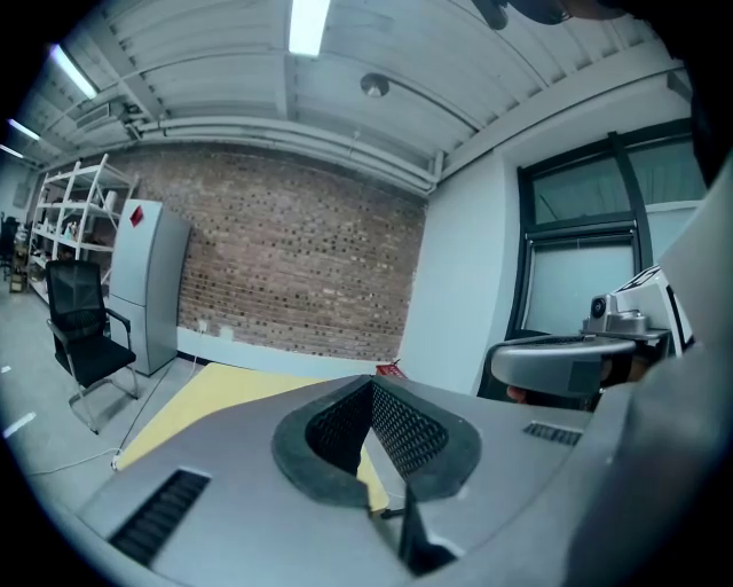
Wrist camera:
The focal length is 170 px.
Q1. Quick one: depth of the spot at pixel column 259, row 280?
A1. Approximately 1.57 m

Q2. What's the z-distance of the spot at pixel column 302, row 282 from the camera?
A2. Approximately 1.70 m

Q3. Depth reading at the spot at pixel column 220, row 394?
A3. Approximately 0.42 m

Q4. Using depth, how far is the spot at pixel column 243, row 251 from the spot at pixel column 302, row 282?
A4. Approximately 0.69 m

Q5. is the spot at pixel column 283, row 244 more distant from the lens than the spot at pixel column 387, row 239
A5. No

